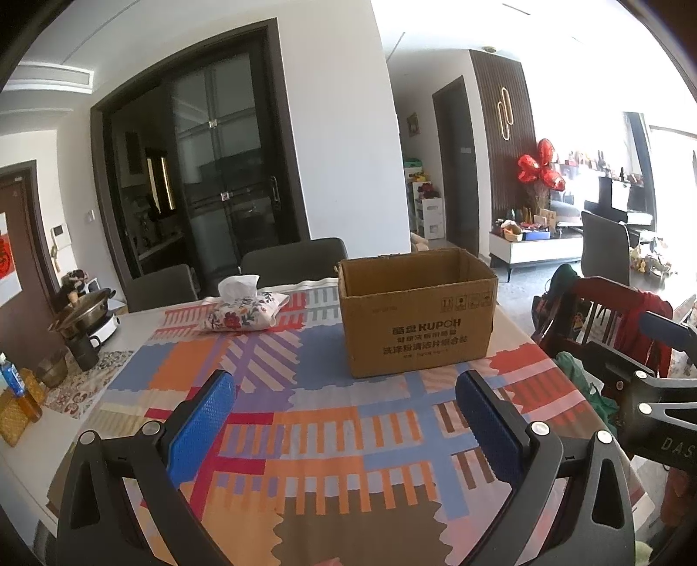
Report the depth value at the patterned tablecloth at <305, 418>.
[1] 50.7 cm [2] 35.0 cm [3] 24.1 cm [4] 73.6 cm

[2]

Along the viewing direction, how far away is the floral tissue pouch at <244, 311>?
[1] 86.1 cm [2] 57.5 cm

[2]

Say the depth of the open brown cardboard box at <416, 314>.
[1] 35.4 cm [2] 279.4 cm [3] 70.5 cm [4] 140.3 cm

[1]

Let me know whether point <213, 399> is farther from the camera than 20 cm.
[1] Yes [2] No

[2]

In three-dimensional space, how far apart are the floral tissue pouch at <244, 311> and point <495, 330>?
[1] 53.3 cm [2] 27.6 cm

[1]

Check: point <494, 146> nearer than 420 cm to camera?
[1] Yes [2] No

[1]

